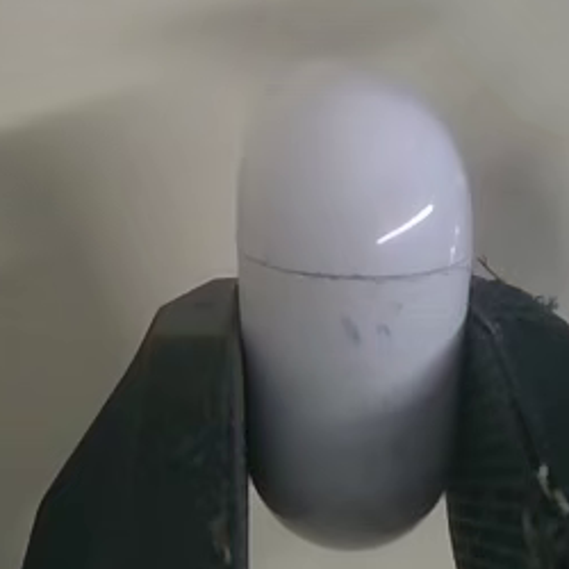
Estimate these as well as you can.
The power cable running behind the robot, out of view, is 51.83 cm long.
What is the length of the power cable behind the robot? 51.83 cm
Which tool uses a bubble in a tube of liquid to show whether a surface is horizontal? A spirit level
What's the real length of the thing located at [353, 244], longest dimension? 0.043 m
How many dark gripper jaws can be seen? Two
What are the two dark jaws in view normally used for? Gripping objects
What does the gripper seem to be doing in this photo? Holding a rounded object
